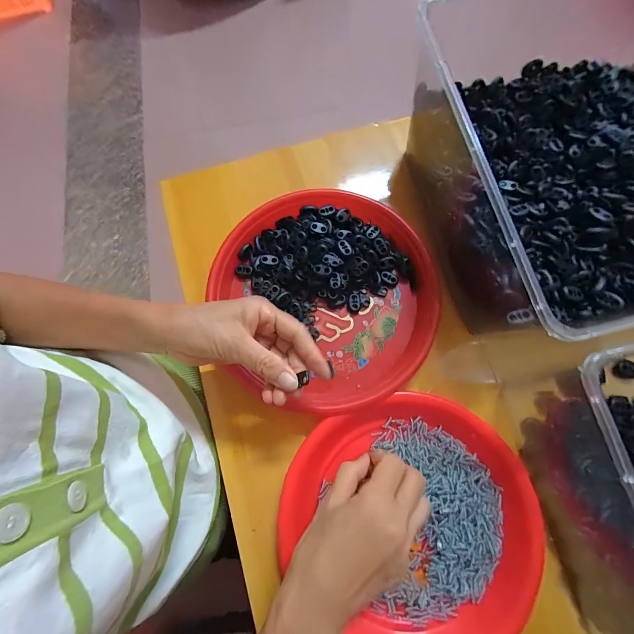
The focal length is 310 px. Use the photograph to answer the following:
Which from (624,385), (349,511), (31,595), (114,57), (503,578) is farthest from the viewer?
(114,57)

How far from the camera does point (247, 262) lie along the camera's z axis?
14.33 inches

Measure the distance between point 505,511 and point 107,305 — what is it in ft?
1.340

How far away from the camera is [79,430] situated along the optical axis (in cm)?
21.8

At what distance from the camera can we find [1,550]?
155 mm

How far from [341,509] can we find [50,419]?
0.209 meters

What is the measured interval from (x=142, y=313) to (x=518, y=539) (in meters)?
0.389

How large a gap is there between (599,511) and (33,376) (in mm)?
456

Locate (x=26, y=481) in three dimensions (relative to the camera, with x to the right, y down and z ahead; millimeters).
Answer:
(-163, 92, 177)

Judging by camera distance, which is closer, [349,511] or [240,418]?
[349,511]

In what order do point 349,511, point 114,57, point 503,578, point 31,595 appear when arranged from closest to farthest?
point 31,595, point 349,511, point 503,578, point 114,57

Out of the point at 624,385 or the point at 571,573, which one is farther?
the point at 624,385

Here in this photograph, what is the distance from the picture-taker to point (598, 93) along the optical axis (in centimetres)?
34.5

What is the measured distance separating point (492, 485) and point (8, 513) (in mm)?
360

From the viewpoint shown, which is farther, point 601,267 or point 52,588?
point 601,267

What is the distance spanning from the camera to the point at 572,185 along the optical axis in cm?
32.5

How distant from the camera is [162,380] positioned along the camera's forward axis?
341mm

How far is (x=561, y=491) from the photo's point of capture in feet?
0.975

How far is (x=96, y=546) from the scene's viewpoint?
200 millimetres

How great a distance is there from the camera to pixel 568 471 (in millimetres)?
298

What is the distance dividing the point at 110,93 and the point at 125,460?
1.411m

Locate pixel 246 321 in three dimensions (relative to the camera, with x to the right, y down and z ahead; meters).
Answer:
(-0.058, 0.003, 0.259)

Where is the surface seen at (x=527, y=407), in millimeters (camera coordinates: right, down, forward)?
(217, 93, 325)
